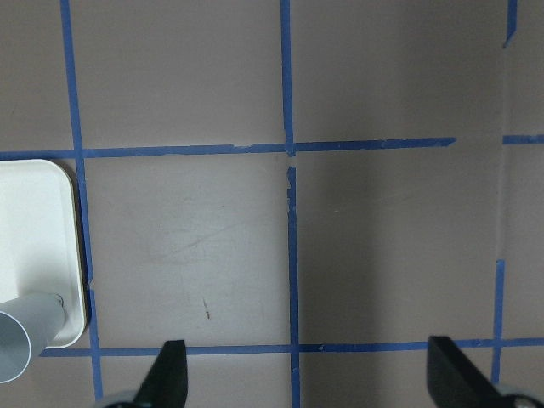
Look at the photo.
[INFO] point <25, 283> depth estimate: 463 millimetres
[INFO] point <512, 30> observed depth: 426 millimetres
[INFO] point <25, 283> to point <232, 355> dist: 259 millimetres
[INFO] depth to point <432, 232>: 455 millimetres
